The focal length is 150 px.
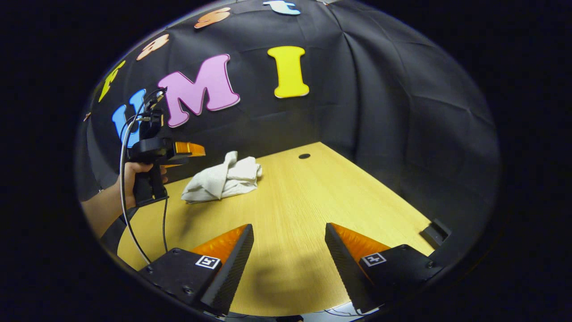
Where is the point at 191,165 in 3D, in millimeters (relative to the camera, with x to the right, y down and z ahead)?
(-508, 4, 643)

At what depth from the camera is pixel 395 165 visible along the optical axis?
0.584 meters

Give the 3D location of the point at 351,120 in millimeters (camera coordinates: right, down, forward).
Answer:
(325, -250, 644)

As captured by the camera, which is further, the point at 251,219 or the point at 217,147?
the point at 217,147

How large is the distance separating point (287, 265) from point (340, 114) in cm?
73.1

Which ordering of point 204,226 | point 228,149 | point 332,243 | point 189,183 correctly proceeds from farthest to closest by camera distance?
point 228,149
point 189,183
point 204,226
point 332,243

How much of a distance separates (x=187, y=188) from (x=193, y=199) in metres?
0.059

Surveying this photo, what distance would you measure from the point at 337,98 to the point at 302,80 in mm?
204

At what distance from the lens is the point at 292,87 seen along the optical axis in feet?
1.876

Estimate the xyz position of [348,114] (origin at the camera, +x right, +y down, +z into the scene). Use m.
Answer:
(0.310, -0.285, 0.636)

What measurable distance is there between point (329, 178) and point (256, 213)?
256 millimetres

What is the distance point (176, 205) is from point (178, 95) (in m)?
0.553

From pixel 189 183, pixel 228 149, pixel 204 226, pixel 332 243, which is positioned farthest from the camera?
pixel 228 149

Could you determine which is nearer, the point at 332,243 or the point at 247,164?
the point at 332,243

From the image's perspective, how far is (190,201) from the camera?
1.501 ft

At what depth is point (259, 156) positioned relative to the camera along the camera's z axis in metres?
0.733

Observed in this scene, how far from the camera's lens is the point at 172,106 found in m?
0.439

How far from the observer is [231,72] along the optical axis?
0.462m

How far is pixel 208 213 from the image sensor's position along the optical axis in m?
0.403

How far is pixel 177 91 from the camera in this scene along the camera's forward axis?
41.3cm

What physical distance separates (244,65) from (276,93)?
0.217 meters

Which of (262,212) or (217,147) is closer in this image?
(262,212)

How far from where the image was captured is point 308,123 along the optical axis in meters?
0.699
